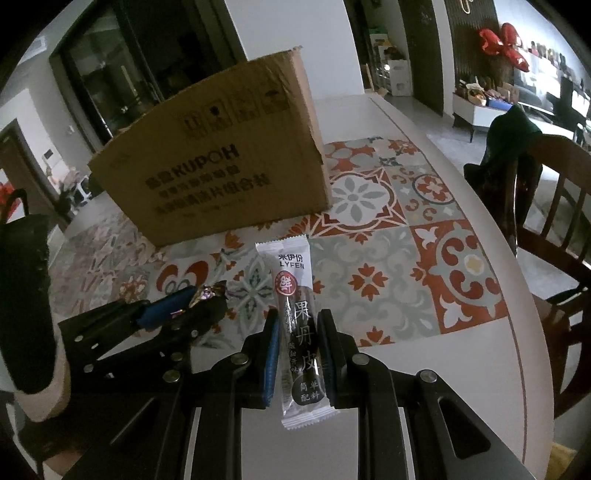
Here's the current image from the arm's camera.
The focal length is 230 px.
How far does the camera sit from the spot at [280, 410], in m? Maybe 0.118 m.
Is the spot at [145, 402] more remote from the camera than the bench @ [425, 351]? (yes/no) no
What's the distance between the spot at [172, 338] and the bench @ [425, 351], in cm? Straight line: 14.7 cm.
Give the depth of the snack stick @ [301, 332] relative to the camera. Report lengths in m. Maybe 0.104 m.
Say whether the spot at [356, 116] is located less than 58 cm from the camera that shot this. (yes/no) yes
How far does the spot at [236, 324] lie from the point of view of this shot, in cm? Around 16.5 cm.
